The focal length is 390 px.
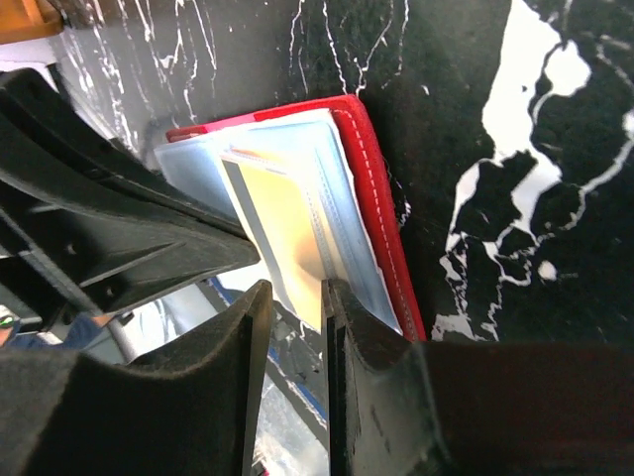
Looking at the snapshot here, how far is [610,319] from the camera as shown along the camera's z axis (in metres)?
0.083

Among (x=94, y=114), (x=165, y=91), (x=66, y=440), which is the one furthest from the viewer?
(x=94, y=114)

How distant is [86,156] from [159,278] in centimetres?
6.4

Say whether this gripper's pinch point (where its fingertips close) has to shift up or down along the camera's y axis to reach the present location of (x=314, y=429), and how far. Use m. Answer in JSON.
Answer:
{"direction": "down", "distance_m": 0.131}

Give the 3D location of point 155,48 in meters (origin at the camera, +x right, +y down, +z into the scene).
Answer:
(-0.090, -0.107, 0.214)

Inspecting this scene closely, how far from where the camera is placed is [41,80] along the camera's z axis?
15.6cm

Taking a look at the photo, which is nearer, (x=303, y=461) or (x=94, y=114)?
(x=303, y=461)

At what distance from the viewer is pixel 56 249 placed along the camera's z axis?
0.521ft

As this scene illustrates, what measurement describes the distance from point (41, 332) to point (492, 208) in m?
0.183

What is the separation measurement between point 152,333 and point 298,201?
0.802 metres

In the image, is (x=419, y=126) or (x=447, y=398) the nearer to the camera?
(x=447, y=398)

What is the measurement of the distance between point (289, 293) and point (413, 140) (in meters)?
0.103

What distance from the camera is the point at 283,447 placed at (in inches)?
18.73

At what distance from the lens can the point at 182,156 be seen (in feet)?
0.632

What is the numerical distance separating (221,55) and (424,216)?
111 millimetres

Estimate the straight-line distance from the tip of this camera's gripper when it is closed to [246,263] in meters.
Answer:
0.048

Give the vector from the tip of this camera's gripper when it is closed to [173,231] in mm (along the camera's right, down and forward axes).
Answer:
(-55, -21, 20)

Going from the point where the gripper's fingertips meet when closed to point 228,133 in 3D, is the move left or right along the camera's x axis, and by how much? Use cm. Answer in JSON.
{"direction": "left", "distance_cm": 2.7}

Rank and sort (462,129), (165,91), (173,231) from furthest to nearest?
(165,91)
(173,231)
(462,129)

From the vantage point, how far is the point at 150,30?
20.8cm

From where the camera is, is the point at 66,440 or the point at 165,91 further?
the point at 165,91

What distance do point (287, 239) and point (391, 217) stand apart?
0.178 ft

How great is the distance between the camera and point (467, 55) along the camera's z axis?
0.081 m

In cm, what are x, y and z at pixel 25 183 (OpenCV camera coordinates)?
(-10.3, -2.0, 13.6)

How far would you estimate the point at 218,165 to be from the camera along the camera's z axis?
17.0 centimetres

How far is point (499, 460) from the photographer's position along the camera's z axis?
0.029 meters

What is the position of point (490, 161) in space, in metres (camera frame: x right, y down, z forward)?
(0.039, -0.018, 0.088)
